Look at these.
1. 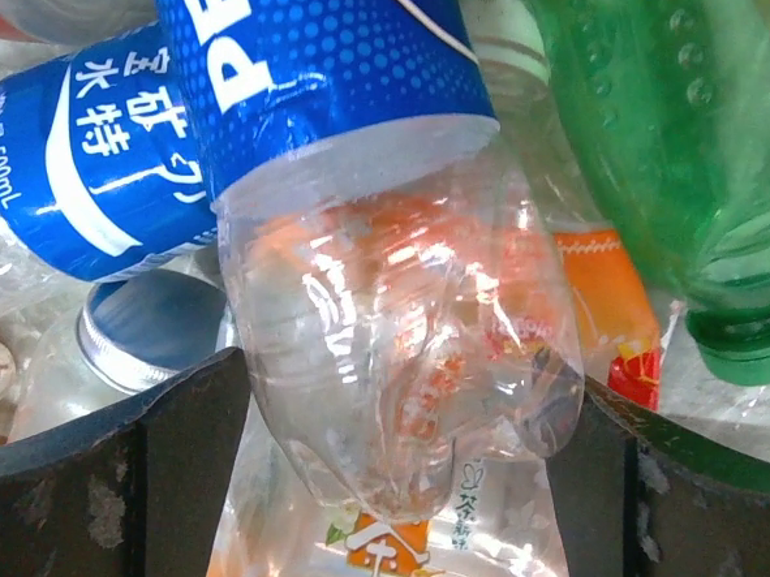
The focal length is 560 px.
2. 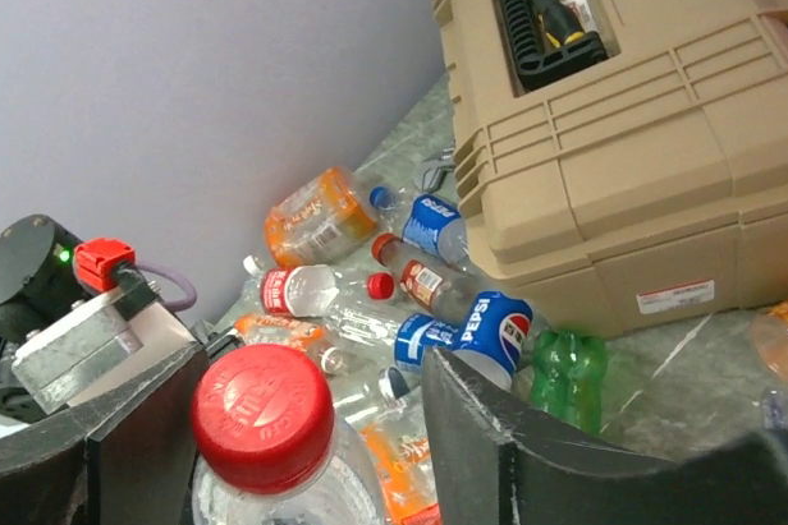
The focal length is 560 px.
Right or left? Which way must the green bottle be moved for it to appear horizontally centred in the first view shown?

left

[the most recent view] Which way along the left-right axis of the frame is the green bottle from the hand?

right

